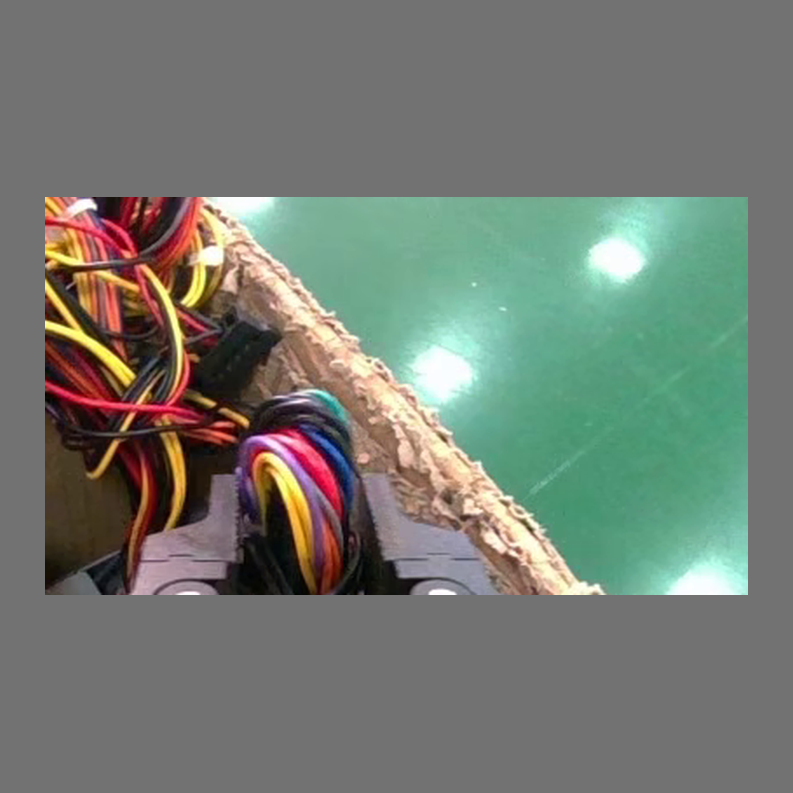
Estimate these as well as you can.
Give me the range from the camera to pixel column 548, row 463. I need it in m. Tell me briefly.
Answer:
Depth: 1.38m.
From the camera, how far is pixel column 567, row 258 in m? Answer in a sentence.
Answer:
I'd estimate 1.74m.
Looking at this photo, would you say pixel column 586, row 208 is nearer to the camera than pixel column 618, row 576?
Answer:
no
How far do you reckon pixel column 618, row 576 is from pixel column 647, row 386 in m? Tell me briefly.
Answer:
roughly 0.43m
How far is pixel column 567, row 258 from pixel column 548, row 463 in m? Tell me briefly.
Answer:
Just about 0.55m.
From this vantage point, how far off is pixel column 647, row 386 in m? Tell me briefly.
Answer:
Around 1.55m.
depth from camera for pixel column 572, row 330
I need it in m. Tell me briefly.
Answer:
Roughly 1.60m.
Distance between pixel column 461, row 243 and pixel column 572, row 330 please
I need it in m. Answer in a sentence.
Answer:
They're about 0.30m apart.
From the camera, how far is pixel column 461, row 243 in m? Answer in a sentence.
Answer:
I'd say 1.70m.
